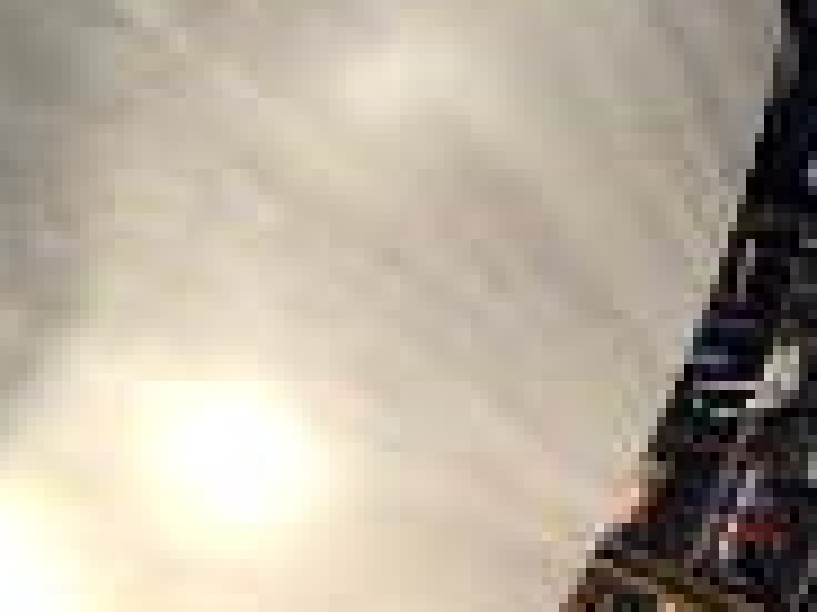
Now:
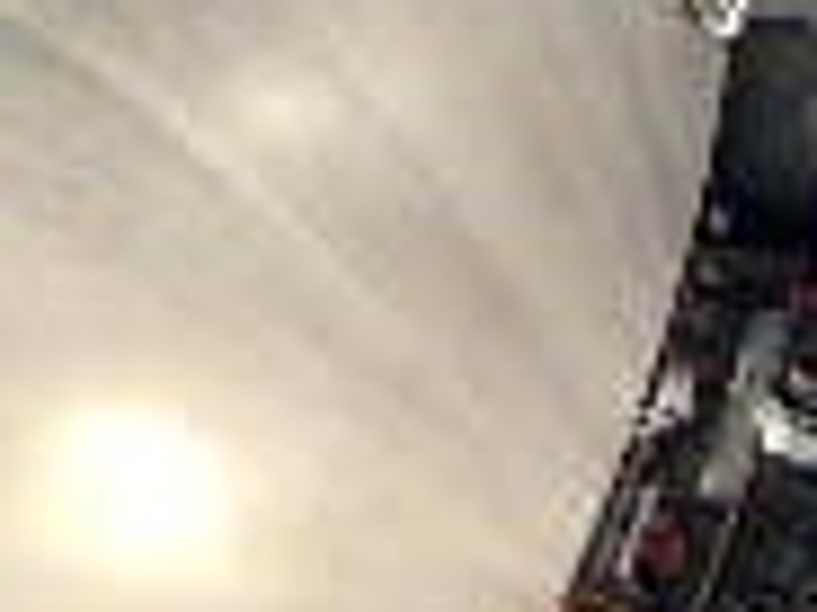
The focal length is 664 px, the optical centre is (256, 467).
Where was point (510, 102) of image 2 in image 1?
out of view
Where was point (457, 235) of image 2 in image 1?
[432, 108]
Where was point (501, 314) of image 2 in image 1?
[497, 195]
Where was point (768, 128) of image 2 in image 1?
out of view
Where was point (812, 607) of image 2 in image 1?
out of view
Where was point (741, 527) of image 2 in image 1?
out of view
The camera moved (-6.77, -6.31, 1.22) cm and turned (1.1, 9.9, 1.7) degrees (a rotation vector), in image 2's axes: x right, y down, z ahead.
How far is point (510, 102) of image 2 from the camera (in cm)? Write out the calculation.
Match in image 1: out of view, so can't triangulate
Estimated depth ≈ 30.7 cm
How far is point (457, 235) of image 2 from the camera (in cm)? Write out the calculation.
Match in image 1: (432, 108)
Lens distortion: too large to triangulate
Estimated depth ≈ 30.5 cm
